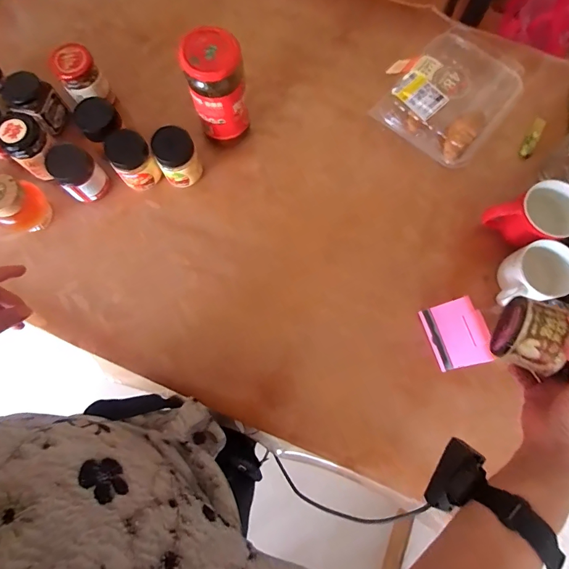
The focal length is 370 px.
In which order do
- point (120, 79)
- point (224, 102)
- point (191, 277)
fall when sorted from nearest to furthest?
point (224, 102), point (191, 277), point (120, 79)

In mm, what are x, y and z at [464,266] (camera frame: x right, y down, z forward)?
(298, -30, 621)

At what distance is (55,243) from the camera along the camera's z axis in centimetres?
64.0

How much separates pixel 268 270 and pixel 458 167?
37.5 centimetres

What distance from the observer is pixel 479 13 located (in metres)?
1.004

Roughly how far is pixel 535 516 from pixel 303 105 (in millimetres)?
672

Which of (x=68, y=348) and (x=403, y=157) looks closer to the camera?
(x=68, y=348)

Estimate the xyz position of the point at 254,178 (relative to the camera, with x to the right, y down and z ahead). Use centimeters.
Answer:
(-5.2, -18.5, 65.0)

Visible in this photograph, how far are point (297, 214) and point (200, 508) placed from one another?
46.6cm

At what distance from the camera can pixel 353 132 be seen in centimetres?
66.2

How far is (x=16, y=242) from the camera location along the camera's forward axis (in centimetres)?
63.7

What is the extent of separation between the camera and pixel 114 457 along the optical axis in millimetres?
258

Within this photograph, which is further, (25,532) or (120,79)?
(120,79)

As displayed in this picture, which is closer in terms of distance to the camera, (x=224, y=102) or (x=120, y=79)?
(x=224, y=102)

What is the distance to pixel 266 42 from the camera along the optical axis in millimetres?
732

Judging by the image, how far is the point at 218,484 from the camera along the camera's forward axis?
37.7cm

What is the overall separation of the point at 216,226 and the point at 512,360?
0.462 meters

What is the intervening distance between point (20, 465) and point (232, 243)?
43.4 centimetres

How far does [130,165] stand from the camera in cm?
58.4

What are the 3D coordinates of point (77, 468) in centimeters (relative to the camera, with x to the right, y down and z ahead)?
(-13.3, 11.8, 24.1)

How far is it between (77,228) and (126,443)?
48.7 cm

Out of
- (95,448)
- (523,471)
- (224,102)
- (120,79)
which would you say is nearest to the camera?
(95,448)

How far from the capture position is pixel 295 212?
63.0cm
